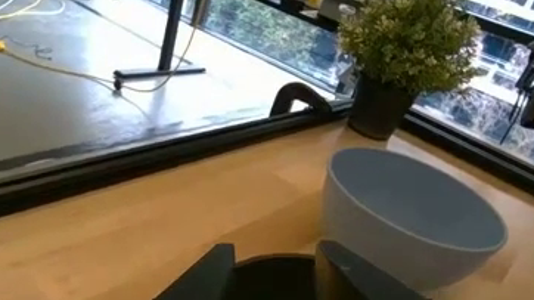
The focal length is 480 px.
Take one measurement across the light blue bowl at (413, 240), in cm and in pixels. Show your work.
Real size ≈ 13.9 cm
Opposite edges: (328, 170), (482, 262)
Apparent size = √((482 - 328)² + (262 - 170)²) = 179 px
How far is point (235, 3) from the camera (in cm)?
357.9
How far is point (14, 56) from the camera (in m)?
2.78
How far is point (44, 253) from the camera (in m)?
0.33
